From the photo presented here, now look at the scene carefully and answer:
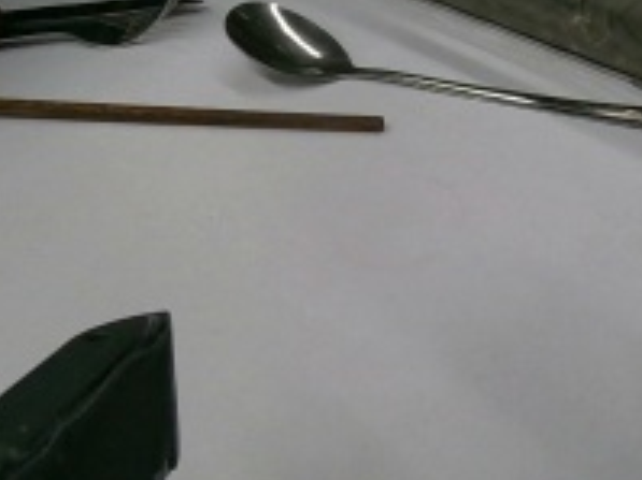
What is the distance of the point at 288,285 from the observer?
198 millimetres

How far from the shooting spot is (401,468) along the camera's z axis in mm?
149

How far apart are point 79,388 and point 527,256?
13.7 centimetres

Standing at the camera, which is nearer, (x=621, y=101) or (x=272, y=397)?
(x=272, y=397)

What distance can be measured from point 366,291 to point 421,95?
92 mm

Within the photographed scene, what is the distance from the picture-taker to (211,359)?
0.18 m

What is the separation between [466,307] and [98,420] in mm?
119

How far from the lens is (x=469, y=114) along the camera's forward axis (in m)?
0.24

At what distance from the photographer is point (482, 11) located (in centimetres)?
27.2

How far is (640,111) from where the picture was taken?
21.3cm

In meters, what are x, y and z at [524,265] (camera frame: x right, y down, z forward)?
(0.054, 0.007, 0.183)

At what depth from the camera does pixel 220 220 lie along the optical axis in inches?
8.86

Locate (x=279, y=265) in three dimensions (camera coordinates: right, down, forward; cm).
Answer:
(-1.2, 0.8, 20.4)

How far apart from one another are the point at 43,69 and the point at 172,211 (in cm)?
13.6

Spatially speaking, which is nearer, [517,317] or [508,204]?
[517,317]

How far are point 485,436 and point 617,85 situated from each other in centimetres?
13.9

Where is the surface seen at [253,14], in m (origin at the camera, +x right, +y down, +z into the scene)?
(-0.025, -0.085, 0.276)

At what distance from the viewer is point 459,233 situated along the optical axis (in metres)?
0.20

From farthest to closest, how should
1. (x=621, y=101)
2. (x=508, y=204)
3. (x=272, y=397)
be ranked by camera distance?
(x=621, y=101) → (x=508, y=204) → (x=272, y=397)

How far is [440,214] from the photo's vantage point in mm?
205

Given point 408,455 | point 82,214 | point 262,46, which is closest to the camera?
point 408,455

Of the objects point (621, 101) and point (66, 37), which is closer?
point (621, 101)

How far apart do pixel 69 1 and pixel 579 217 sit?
0.974ft
